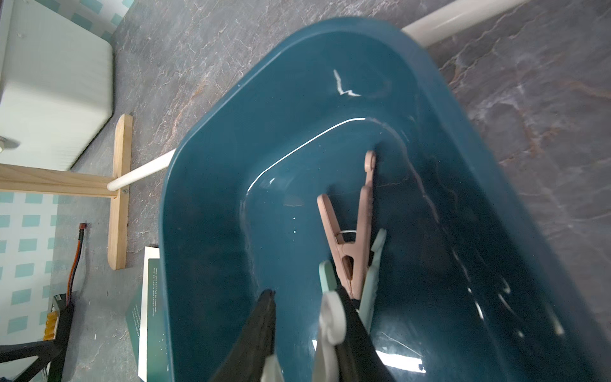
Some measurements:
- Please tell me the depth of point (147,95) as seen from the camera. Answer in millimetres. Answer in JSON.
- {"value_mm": 335}
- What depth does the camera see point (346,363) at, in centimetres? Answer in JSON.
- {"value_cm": 6.1}
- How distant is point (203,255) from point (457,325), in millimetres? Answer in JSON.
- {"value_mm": 153}
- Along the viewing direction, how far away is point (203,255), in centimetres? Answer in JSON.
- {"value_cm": 15.0}
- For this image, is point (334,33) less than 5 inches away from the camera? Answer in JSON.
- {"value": true}
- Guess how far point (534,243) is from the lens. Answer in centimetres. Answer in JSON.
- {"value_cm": 4.9}
